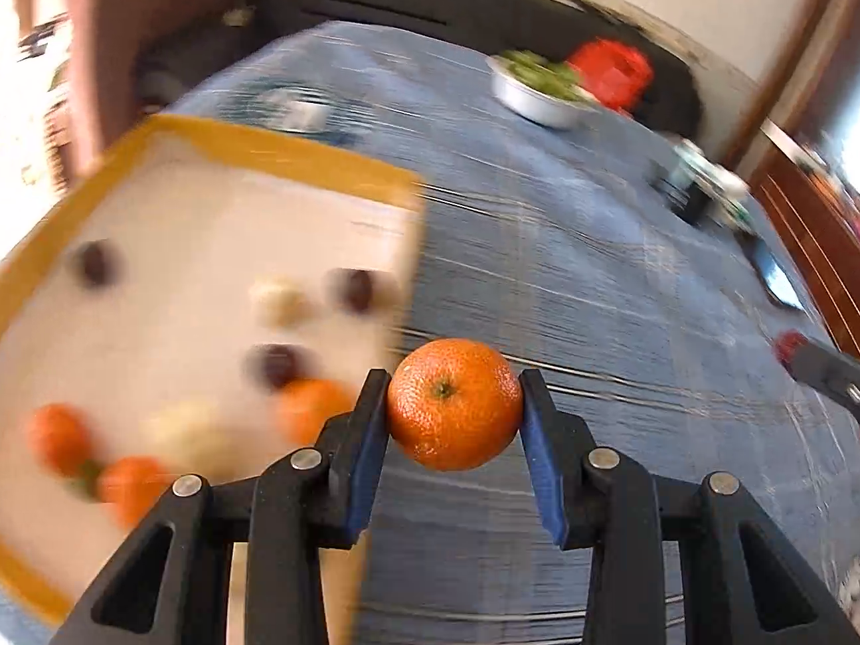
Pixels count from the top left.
the depth move for the tangerine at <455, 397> to reach the yellow-rimmed tray at <204, 208>, relative to the camera, is farther
The vertical direction in the picture that takes the yellow-rimmed tray at <204, 208> to the tangerine is down.
To reach the yellow-rimmed tray at <204, 208>, the tangerine would have to move horizontally in the image, toward the left.
